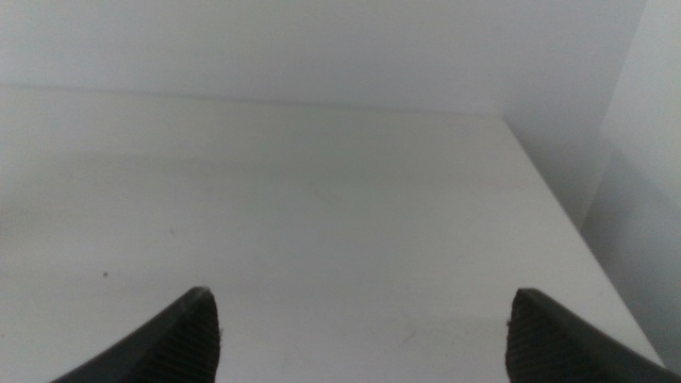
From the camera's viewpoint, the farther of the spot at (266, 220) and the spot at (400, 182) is the spot at (400, 182).
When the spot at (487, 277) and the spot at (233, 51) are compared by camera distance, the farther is the spot at (233, 51).
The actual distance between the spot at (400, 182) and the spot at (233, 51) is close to two hundred eighty-six millimetres.
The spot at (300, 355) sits two hundred ninety-two millimetres from the camera.
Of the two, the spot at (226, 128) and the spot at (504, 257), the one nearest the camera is the spot at (504, 257).
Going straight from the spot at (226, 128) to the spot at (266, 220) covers one hundred ninety-six millimetres.
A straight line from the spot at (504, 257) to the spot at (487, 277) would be thirty-two millimetres long.
